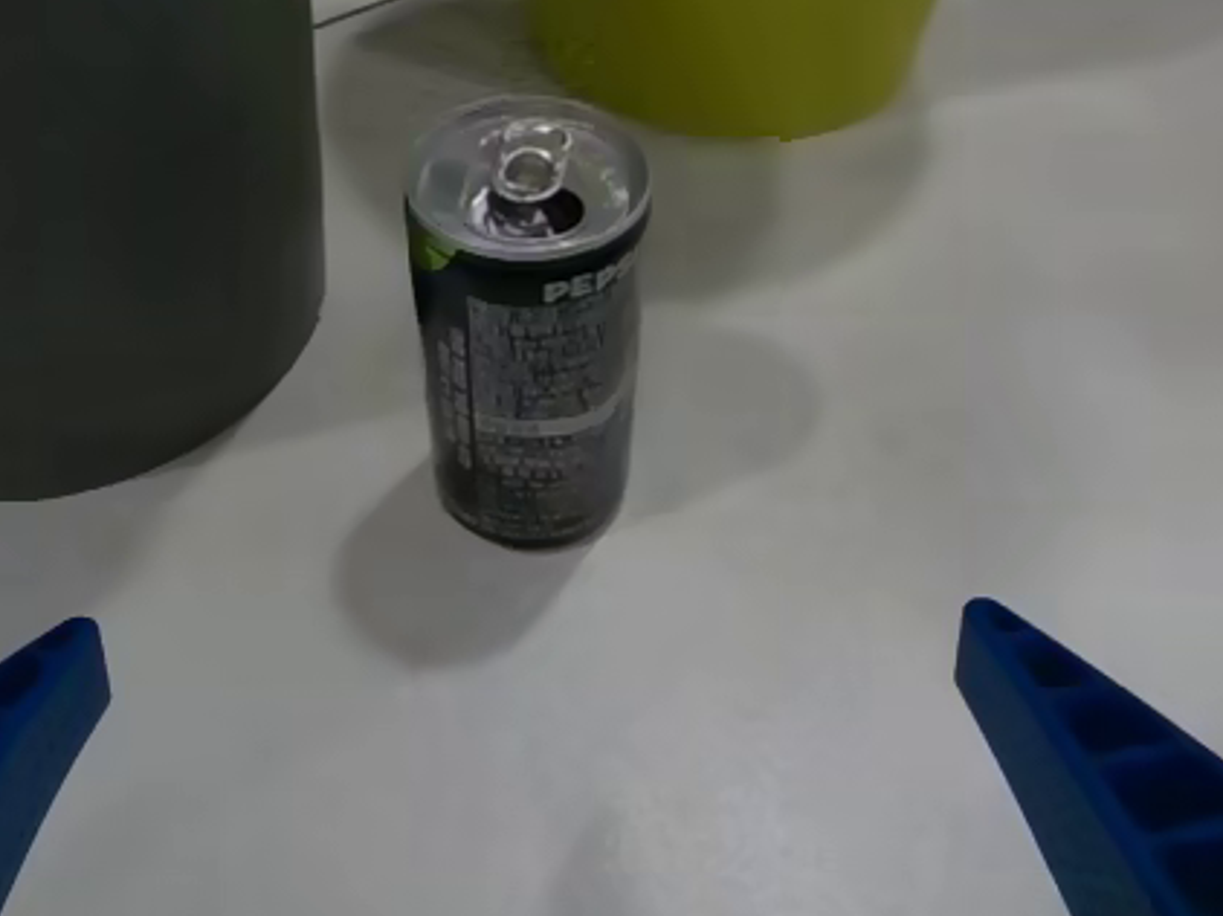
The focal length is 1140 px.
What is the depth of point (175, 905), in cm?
23.2
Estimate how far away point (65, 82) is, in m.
0.225
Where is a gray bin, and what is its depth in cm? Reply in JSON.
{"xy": [85, 172], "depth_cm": 24.1}
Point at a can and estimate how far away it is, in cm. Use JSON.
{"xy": [520, 247], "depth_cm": 22.5}
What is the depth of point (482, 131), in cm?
25.0
